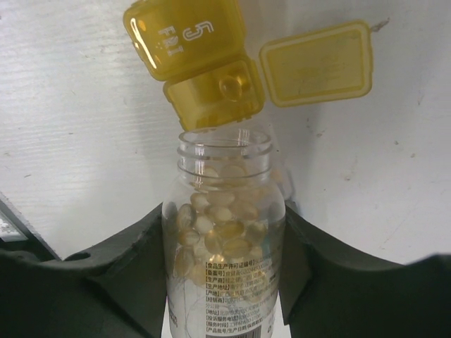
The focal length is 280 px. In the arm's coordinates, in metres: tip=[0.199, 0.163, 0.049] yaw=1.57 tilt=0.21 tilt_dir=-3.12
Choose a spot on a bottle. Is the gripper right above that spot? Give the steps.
Bottle: at (224, 207)
Spot straight below the gripper: (223, 203)
Error right in the picture ≈ 0.001 m
Error up in the picture ≈ 0.039 m
Picture right, in the arm's axes = (cos(yaw), sin(yaw)) = (cos(1.57), sin(1.57)) = (0.001, 1.000)
Picture up, in the arm's axes = (-sin(yaw), cos(yaw)) = (-1.000, 0.001)
Move = error right × picture right + error up × picture up = 0.001 × (0.001, 1.000) + 0.039 × (-1.000, 0.001) = (-0.039, 0.001) m
Target = tip + move = (0.199, 0.163) + (-0.039, 0.001) = (0.160, 0.164) m
Length of the move = √((-0.039)² + 0.001²) = 0.039 m
Lined up (within 0.02 m)? 0.039 ≥ 0.02, so no
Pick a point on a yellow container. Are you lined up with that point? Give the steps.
Yellow container: at (188, 42)
Spot straight below the gripper: (223, 203)
Error right in the picture ≈ -0.013 m
Error up in the picture ≈ 0.080 m
Picture right, in the arm's axes = (cos(yaw), sin(yaw)) = (cos(1.57), sin(1.57)) = (0.001, 1.000)
Picture up, in the arm's axes = (-sin(yaw), cos(yaw)) = (-1.000, 0.001)
Move = error right × picture right + error up × picture up = -0.013 × (0.001, 1.000) + 0.080 × (-1.000, 0.001) = (-0.080, -0.013) m
Target = tip + move = (0.199, 0.163) + (-0.080, -0.013) = (0.119, 0.150) m
Length of the move = √((-0.080)² + (-0.013)²) = 0.081 m
Lined up (within 0.02 m)? 0.081 ≥ 0.02, so no
